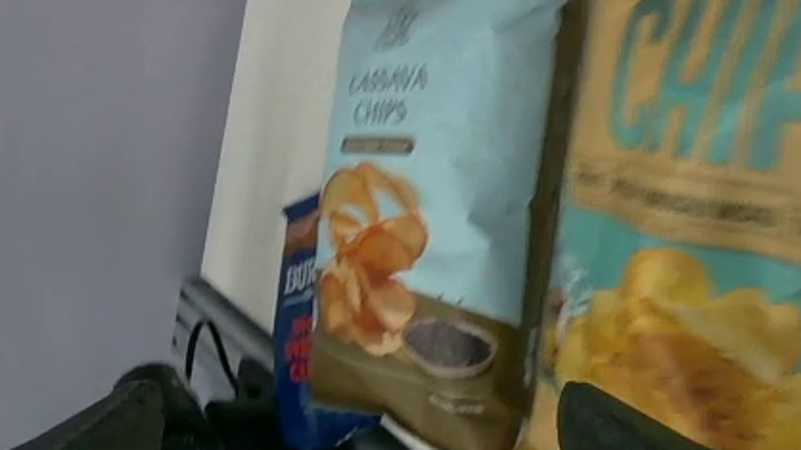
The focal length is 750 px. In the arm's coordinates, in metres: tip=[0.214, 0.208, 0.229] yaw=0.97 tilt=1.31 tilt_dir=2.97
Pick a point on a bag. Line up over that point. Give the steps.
Bag: pixel (445, 66)
Spot straight below the gripper: (778, 413)
Offset right in the picture ≈ -0.133 m
Offset up in the picture ≈ 0.174 m
Picture right, in the arm's axes = (cos(yaw), sin(yaw)) = (cos(0.97), sin(0.97)) = (0.565, 0.825)
Picture up, in the arm's axes = (-sin(yaw), cos(yaw)) = (-0.825, 0.565)
Move = offset right × picture right + offset up × picture up = -0.133 × (0.565, 0.825) + 0.174 × (-0.825, 0.565) = (-0.219, -0.011) m
Goal = tip + move = (0.214, 0.208) + (-0.219, -0.011) = (-0.005, 0.197) m
Distance to move = √((-0.219)² + (-0.011)²) = 0.219 m
Lined up before the move (within 0.02 m)? 0.219 ≥ 0.02, so no
